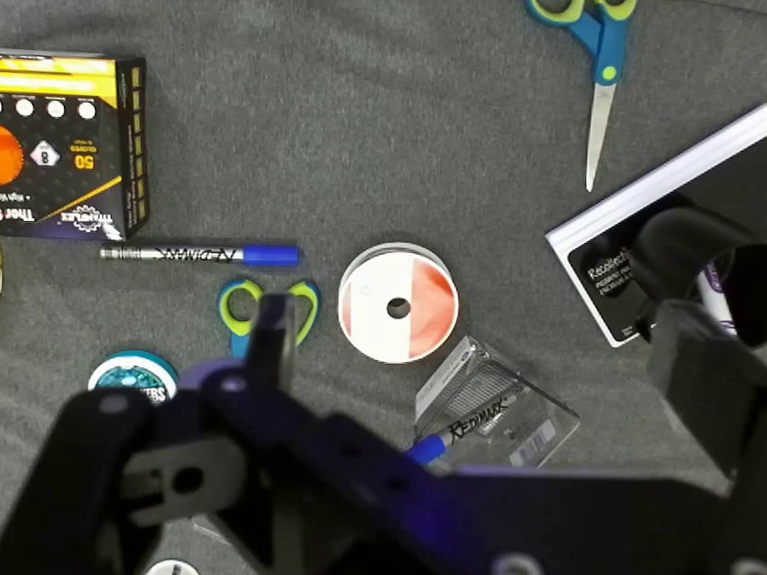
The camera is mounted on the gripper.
How far should the jaws open to grab the round ribbon spool at pixel (398, 291)? -> 10 cm.
What's the length of the vector from the round ribbon spool at pixel (398, 291) to the blue marker at pixel (252, 255)? -> 12 cm.
Tell me how far into the scene the blue marker at pixel (252, 255) sits, measured from the camera. -> 55 cm.
